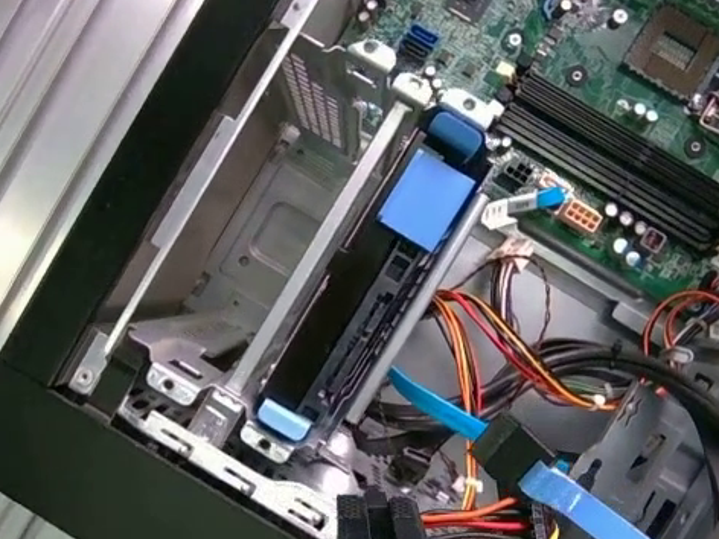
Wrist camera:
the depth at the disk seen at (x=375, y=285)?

approx. 0.197m

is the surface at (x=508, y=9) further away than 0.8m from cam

nope

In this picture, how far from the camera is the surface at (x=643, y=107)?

approx. 0.333m

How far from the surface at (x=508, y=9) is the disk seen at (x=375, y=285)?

approx. 0.220m

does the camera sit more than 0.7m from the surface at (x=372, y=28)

nope

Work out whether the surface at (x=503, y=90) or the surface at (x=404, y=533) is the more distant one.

the surface at (x=503, y=90)

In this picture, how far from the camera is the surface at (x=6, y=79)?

approx. 0.354m

